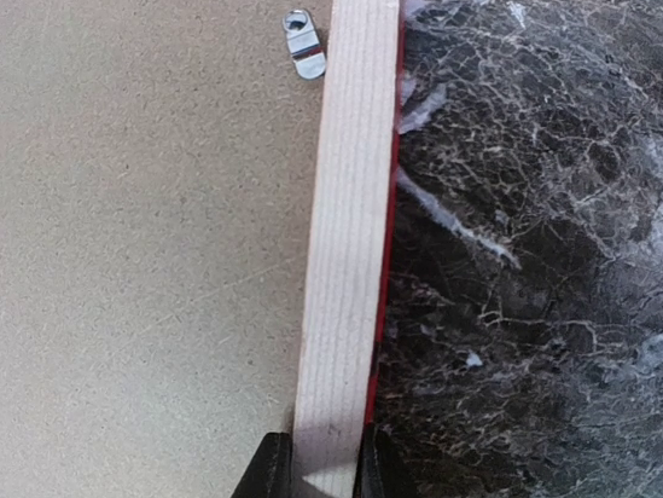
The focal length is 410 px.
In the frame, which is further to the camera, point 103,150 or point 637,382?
point 103,150

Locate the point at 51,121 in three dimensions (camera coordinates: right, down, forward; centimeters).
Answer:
(-9.8, -4.4, 11.7)

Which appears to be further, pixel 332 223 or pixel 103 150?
pixel 103 150

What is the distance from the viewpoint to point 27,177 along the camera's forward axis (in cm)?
11.8

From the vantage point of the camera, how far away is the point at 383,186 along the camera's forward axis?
8.4 cm

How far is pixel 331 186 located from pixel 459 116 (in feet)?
0.138

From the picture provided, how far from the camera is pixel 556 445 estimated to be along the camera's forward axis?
92 millimetres

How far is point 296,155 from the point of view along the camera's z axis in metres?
0.100

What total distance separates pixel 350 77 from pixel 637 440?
4.84 inches

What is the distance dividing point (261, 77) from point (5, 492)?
204 mm

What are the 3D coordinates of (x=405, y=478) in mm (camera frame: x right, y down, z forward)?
(14, 43, 70)

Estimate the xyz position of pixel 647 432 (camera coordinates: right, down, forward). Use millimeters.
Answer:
(89, 52, 85)

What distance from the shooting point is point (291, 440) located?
85 millimetres

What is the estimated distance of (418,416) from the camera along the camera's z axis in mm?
101

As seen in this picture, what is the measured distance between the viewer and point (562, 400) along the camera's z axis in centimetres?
9.2

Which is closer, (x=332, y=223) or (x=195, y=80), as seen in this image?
(x=332, y=223)

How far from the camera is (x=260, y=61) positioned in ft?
0.336

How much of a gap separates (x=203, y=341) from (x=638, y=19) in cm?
15.7

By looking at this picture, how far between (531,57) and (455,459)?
4.34 inches

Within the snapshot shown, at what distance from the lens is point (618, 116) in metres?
0.089
